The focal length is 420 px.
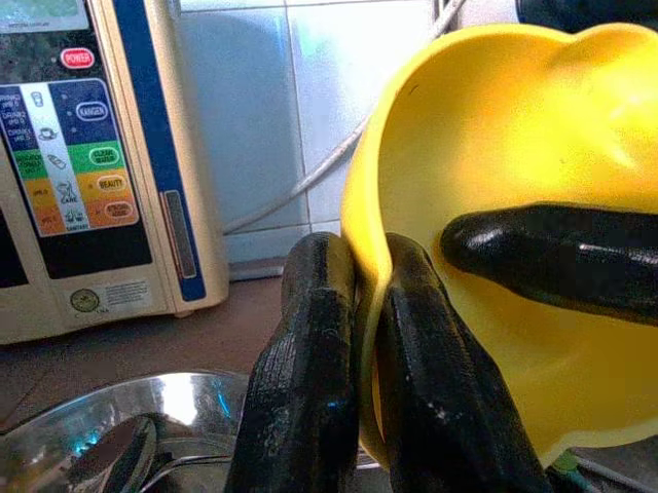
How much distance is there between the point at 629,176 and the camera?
14.4cm

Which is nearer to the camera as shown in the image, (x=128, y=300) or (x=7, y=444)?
(x=7, y=444)

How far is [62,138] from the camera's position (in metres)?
0.276

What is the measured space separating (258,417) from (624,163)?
0.153 metres

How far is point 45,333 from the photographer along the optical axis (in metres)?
0.310

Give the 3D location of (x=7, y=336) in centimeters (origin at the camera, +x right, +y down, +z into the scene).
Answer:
(-23.9, 6.7, 30.5)

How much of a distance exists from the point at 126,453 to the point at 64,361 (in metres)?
0.146

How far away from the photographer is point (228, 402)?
0.229m

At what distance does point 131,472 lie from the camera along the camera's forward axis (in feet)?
0.653

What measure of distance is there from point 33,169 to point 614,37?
0.325 metres

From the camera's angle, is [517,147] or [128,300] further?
[128,300]

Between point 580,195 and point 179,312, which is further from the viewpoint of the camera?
point 179,312

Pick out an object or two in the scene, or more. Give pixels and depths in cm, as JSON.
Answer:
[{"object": "spoon", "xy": [114, 463], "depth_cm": 20.3}]

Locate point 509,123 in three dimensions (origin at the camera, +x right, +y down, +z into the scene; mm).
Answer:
(63, -44, 147)

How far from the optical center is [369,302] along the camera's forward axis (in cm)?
8.1

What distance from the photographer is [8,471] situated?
19.3 cm

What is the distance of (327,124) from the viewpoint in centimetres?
47.6

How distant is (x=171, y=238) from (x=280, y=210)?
0.191 metres
